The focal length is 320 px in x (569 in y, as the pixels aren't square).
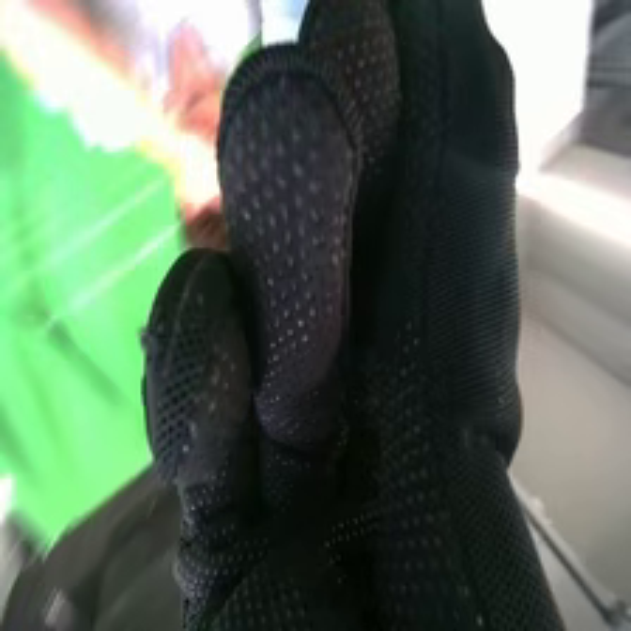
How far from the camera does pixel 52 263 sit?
91.8cm

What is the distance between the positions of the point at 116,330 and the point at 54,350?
0.167 meters

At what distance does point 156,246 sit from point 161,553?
162.3cm

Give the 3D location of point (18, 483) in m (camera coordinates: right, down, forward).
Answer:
(-0.970, 0.309, 1.022)

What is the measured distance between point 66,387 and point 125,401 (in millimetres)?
180

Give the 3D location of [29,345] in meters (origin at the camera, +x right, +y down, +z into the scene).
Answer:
(-0.860, 0.053, 0.939)

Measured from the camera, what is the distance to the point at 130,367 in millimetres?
1129

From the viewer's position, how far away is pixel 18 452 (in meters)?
0.995

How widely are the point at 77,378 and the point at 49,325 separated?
134 mm

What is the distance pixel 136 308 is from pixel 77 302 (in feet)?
0.531

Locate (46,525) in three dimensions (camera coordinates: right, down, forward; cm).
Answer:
(-96.2, 42.2, 111.7)

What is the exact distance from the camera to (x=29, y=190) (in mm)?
846

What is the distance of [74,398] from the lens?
1.054 m

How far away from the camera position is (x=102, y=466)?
118.2cm

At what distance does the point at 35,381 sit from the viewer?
0.972 m

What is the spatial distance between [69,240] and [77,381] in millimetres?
284

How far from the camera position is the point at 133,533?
91.02 inches

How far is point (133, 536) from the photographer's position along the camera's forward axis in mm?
2294
